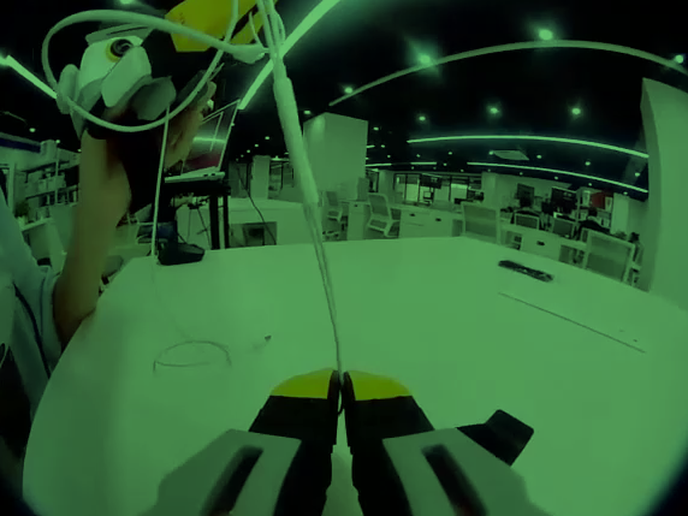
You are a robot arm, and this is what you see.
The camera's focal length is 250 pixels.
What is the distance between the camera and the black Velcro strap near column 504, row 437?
0.1 m
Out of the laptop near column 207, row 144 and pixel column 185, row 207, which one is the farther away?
pixel column 185, row 207
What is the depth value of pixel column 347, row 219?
4.3 m
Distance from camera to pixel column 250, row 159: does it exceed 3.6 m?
yep
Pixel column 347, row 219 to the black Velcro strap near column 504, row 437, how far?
4.2 m
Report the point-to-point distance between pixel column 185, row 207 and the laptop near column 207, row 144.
1.2 m
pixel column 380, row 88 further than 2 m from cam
yep
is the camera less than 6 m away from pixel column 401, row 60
yep
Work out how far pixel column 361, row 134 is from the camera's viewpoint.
4.8 m
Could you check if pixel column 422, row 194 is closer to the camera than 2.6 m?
nope
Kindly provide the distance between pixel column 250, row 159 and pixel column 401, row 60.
3.8 m
